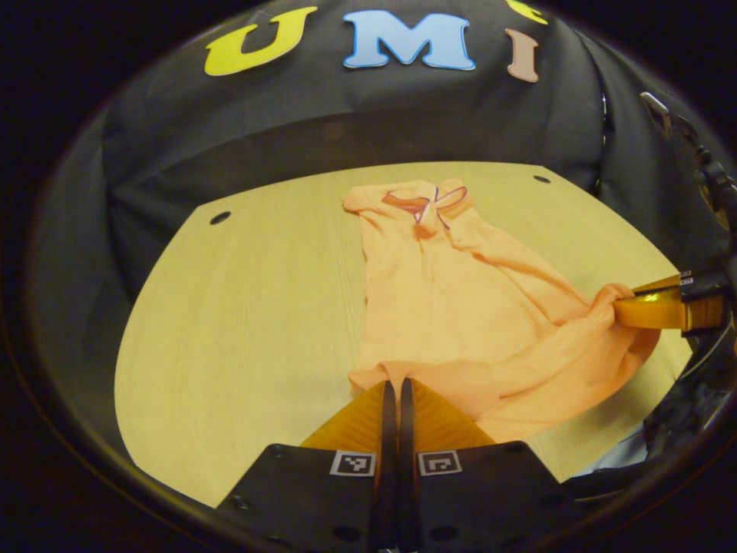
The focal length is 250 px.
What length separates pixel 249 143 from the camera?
22.33 inches

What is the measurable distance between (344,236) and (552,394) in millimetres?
366

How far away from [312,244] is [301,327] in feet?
0.549

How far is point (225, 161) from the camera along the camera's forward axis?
0.589 meters

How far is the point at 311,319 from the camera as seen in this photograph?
27.2 centimetres

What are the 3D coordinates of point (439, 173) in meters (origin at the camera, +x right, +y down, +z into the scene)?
(0.182, -0.316, 0.583)

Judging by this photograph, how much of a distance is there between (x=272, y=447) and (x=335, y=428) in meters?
0.034

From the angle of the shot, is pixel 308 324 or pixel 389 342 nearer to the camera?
pixel 389 342

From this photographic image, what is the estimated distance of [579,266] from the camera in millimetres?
281

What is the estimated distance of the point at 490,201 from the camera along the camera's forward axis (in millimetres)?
444

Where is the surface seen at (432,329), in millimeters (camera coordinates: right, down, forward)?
(65, 61, 240)

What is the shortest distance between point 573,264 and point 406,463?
15.54 inches

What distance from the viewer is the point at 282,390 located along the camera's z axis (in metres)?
0.209

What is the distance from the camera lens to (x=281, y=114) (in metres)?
0.525

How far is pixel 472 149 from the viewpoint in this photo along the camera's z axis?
2.106 feet

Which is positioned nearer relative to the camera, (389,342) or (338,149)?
(389,342)

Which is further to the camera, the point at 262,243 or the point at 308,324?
the point at 262,243

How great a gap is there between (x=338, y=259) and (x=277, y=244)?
127 millimetres

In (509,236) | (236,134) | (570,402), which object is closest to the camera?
(570,402)

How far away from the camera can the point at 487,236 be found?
1.069 ft

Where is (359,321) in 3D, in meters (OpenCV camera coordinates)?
(-0.010, 0.055, 0.263)

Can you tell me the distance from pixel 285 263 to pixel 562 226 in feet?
1.678

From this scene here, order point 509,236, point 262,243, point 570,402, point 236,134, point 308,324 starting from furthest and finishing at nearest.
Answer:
point 236,134 > point 262,243 > point 509,236 > point 308,324 > point 570,402
